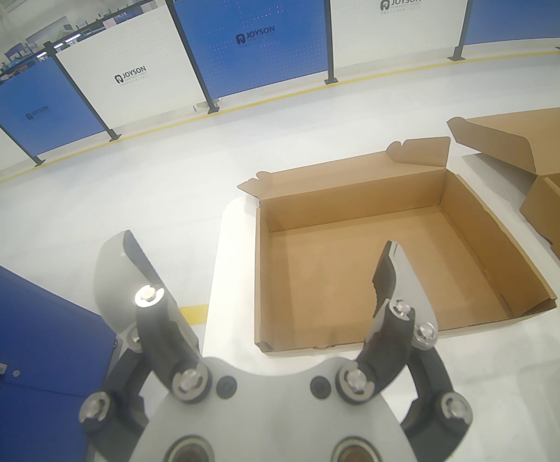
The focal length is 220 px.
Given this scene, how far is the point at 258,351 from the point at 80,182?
3216 millimetres

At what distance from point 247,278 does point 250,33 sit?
2862 millimetres

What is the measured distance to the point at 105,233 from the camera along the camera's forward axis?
1741 millimetres

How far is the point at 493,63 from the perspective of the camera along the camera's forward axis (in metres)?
2.320

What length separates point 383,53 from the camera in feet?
8.083

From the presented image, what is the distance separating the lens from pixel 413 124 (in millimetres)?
1817

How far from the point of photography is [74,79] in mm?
2445

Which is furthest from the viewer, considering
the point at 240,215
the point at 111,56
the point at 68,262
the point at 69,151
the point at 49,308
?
the point at 69,151

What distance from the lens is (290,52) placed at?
2.407 metres

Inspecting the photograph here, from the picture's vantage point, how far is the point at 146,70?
2.471 m

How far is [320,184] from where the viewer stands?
419 mm

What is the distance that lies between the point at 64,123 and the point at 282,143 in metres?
3.213

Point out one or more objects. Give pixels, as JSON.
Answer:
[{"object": "blue bin", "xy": [30, 342]}]

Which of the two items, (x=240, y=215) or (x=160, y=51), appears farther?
(x=160, y=51)

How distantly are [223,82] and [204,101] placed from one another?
0.385 metres

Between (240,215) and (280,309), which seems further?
(240,215)

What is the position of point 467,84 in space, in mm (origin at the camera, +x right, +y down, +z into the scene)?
(1866, -1454, 2088)

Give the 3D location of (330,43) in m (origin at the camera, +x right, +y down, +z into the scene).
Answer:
(0.557, -2.041, 2.356)
